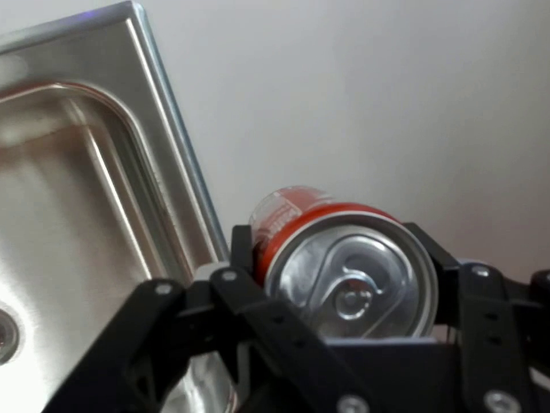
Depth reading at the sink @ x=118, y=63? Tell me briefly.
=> Measured from the camera, the sink @ x=118, y=63 is 26.9 centimetres away.
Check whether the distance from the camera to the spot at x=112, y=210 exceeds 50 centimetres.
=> no
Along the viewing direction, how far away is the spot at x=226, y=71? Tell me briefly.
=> The spot at x=226, y=71 is at a depth of 29.8 centimetres.
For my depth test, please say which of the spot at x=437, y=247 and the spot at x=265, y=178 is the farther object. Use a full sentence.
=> Between the spot at x=437, y=247 and the spot at x=265, y=178, the greater distance from the camera belongs to the spot at x=265, y=178.
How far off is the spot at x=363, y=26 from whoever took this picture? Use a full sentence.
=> The spot at x=363, y=26 lies at roughly 32.3 centimetres from the camera.
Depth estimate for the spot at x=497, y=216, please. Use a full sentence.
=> By my estimate, the spot at x=497, y=216 is 39.9 centimetres from the camera.
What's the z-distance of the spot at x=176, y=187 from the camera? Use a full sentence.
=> Seen from the camera, the spot at x=176, y=187 lies at a depth of 29.6 centimetres.
